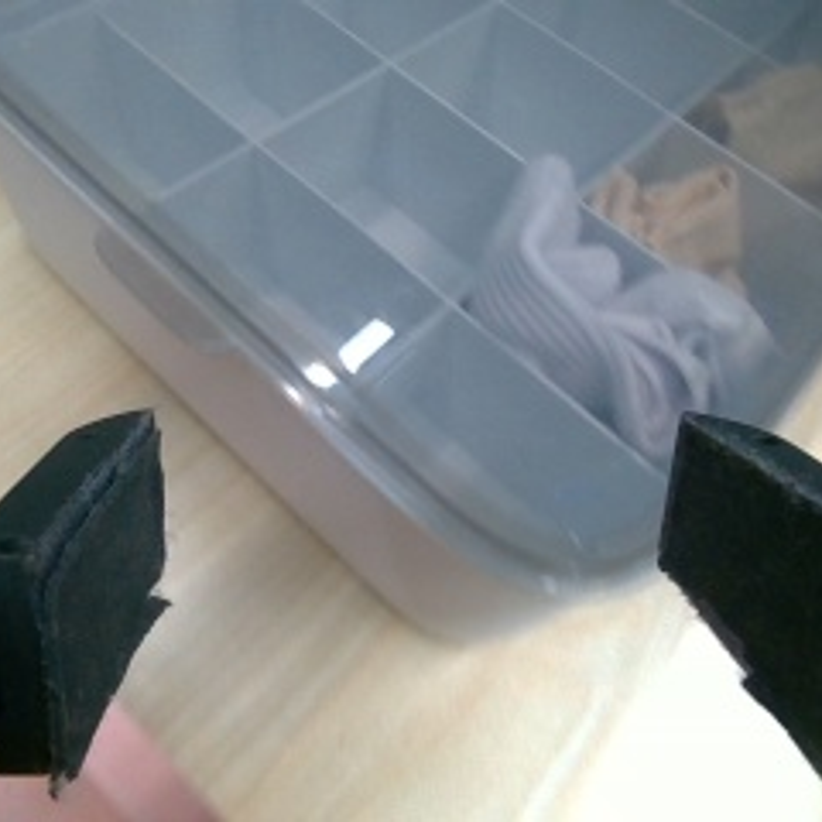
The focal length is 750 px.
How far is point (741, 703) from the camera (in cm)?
21.7
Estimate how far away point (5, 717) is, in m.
0.068
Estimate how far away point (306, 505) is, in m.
0.211
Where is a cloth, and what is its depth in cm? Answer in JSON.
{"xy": [649, 347], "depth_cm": 19.6}
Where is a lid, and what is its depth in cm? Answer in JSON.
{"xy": [532, 217], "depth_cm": 19.6}
